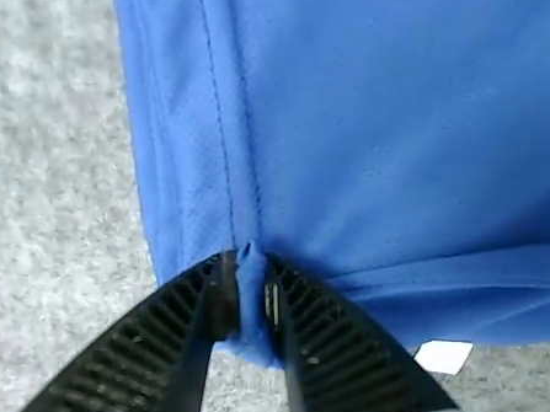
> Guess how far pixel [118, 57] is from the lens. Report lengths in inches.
5.1
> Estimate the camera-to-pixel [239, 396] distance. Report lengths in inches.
6.8
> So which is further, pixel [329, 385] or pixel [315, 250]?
pixel [315, 250]
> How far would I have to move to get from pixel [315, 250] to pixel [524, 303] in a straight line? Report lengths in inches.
2.0
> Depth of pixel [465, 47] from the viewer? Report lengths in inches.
4.8
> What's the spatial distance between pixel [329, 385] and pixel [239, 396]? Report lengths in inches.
3.6
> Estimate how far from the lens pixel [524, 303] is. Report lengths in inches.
5.4
